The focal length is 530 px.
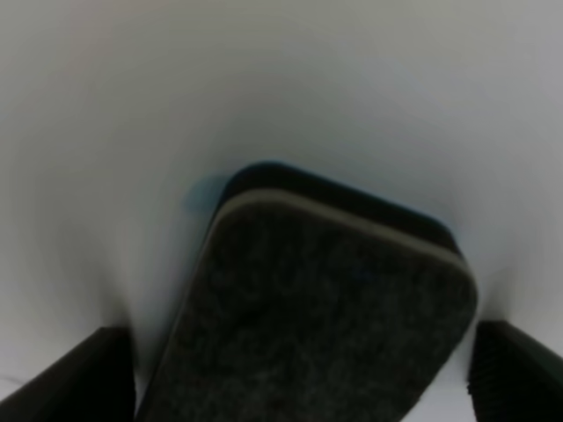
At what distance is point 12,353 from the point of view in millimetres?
124

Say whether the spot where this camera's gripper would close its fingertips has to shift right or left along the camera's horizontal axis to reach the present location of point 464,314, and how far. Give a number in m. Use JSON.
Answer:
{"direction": "right", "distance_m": 0.029}

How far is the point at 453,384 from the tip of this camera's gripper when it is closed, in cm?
3.6

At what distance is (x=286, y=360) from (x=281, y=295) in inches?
0.60

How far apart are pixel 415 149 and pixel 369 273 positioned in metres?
0.025

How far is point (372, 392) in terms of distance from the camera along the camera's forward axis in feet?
0.352

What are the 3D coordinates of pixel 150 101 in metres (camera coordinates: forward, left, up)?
(0.097, 0.025, 0.020)

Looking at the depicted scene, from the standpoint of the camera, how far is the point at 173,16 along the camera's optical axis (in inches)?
3.60

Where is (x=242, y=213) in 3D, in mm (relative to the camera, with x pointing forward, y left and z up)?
(92, 8, 0)

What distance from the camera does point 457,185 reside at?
0.102m

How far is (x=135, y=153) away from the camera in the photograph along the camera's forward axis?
0.333 feet

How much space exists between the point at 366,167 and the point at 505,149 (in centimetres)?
2.5

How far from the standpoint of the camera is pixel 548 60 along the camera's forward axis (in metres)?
0.093

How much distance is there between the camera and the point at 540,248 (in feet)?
0.354

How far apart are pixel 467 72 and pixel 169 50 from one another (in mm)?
52

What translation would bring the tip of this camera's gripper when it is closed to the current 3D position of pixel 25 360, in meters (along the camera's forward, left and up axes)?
(0.001, 0.064, -0.004)

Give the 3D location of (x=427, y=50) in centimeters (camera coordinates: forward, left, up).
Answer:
(9.3, -2.4, 2.8)

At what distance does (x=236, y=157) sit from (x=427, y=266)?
0.132ft

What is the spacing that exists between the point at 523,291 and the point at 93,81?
0.309 ft

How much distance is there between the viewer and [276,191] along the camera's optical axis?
0.095 m

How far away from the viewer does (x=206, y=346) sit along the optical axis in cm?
10.4
